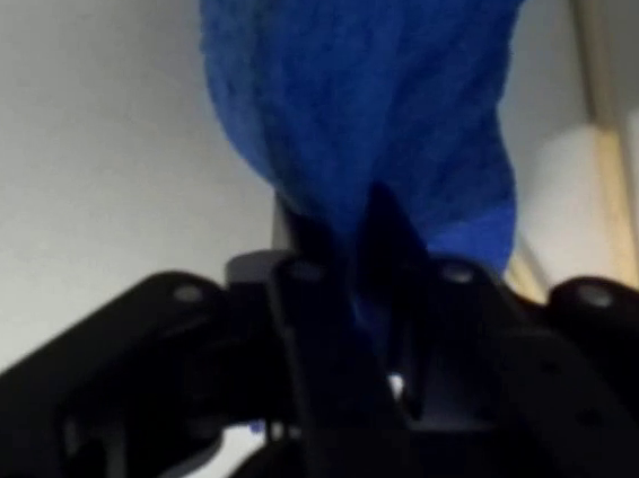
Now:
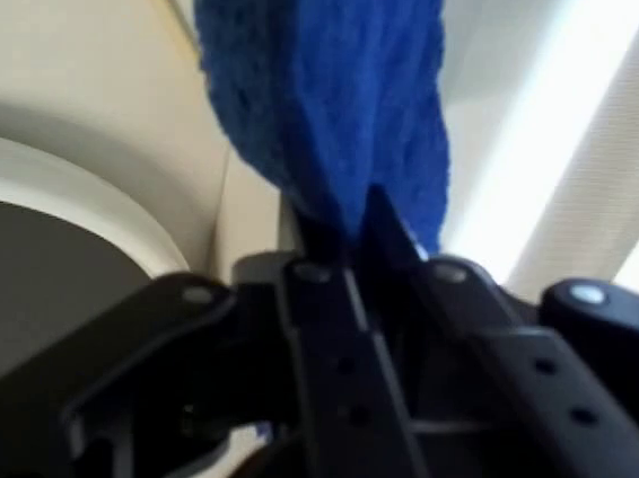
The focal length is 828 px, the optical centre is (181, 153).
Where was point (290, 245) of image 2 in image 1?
on the gripper
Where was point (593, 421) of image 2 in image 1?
on the gripper
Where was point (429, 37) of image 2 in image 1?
moved
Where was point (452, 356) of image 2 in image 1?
on the gripper
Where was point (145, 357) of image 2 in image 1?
on the gripper
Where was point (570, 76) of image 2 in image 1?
out of view
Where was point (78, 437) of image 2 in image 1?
on the gripper
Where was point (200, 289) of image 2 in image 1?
on the gripper
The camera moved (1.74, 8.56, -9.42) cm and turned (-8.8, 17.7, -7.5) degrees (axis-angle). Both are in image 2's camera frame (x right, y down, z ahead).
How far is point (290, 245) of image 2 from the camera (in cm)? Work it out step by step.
Same point in image 1: it moves with the camera, so can't triangulate
Estimated depth ≈ 15.0 cm
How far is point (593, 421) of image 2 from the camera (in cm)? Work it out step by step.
Same point in image 1: it moves with the camera, so can't triangulate
Estimated depth ≈ 8.8 cm
